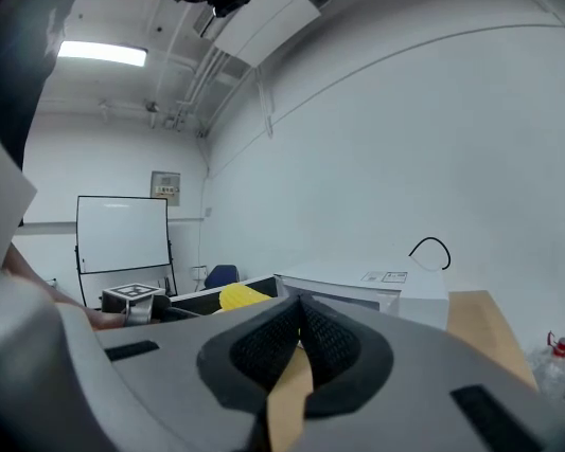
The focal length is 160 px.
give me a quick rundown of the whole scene Low wide-angle view from a gripper in a white-walled room, with the dark gripper fingers in the foreground. Past them are a bumpy yellow item, a white box and a cube with a black-and-white marker on it. A whiteboard on a stand and a chair are at the back, with pipes and a lit lamp overhead.
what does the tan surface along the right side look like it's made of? It looks like it's made of wood.
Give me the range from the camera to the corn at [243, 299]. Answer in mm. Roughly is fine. 218 mm
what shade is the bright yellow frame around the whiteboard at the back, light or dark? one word Dark
